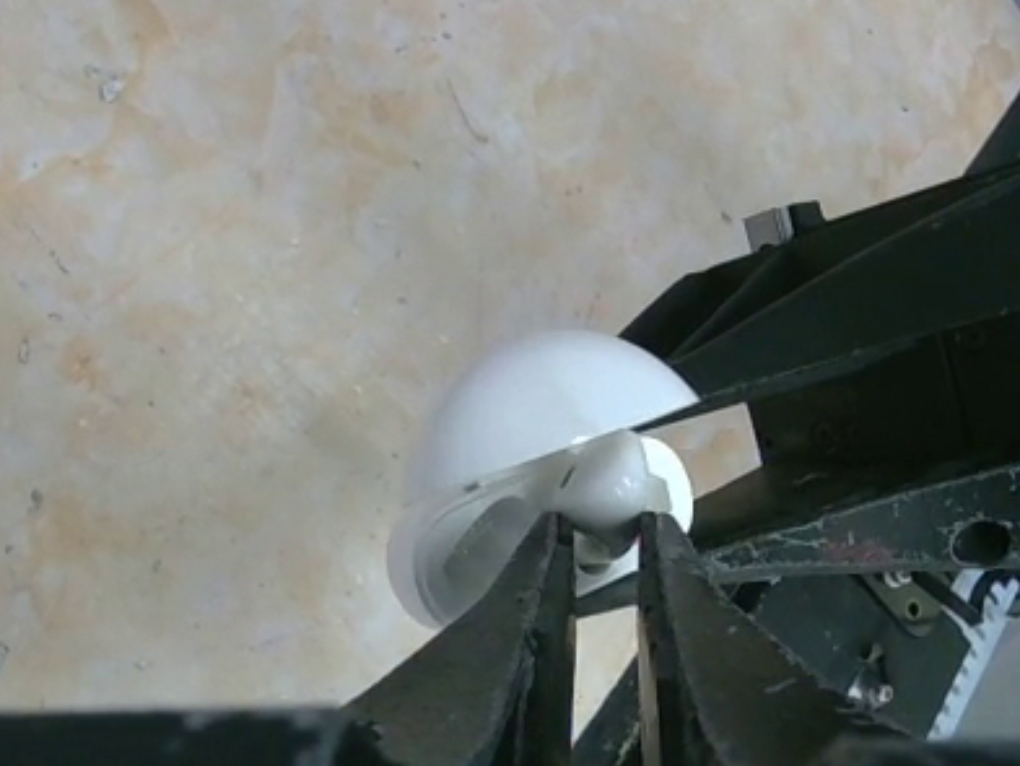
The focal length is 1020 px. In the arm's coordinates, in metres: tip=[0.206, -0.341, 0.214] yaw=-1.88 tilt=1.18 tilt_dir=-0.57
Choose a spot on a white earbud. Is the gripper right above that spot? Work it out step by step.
White earbud: pixel (619, 481)
Where the gripper would land: (608, 539)
Offset right in the picture ≈ -0.002 m
Offset up in the picture ≈ 0.008 m
Picture right, in the arm's axes = (cos(yaw), sin(yaw)) = (cos(-1.88), sin(-1.88)) = (-0.304, -0.953)
Picture up, in the arm's axes = (-sin(yaw), cos(yaw)) = (0.953, -0.304)
Move = offset right × picture right + offset up × picture up = -0.002 × (-0.304, -0.953) + 0.008 × (0.953, -0.304) = (0.008, -0.001) m
New position = tip + move = (0.206, -0.341) + (0.008, -0.001) = (0.214, -0.342) m
Distance to move = √(0.008² + (-0.001)²) = 0.008 m
Lined up (within 0.02 m)? 0.008 < 0.02, so yes
